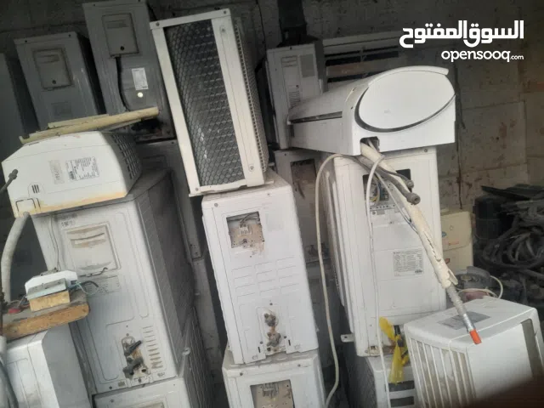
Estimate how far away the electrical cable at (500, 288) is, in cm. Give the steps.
Endpoints: (492, 275), (500, 299)
Real size ≈ 8.2 cm
Size in the image = √((500 − 492)² + (299 − 275)²) = 25 px
Focal length ≈ 390 px
Depth = focal length × real size / size in the image = 390 × 8.2 / 25 = 127.9 cm
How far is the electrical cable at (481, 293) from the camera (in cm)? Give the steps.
Endpoints: (459, 295), (494, 292)
Real size ≈ 11.6 cm
Size in the image = √((494 − 459)² + (295 − 292)²) = 35 px
Depth = focal length × real size / size in the image = 390 × 11.6 / 35 = 129.3 cm
